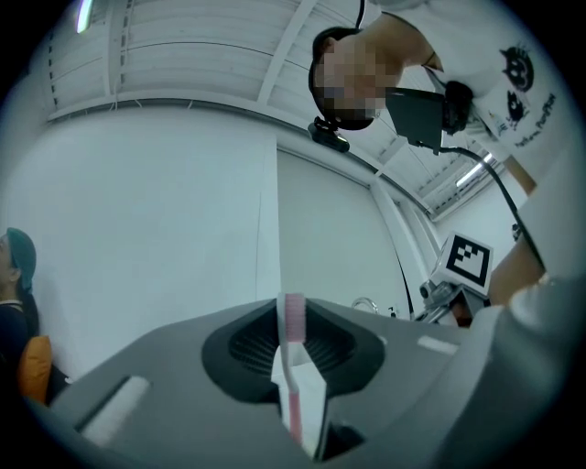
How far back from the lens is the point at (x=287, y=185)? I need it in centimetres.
111.0 cm

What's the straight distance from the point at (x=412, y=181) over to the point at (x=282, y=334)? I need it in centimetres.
316.8 cm

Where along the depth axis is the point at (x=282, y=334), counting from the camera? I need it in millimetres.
94 mm

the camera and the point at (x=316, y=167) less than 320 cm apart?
Yes

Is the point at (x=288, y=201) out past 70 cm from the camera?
Yes

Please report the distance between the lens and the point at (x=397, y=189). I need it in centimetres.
208.3 cm

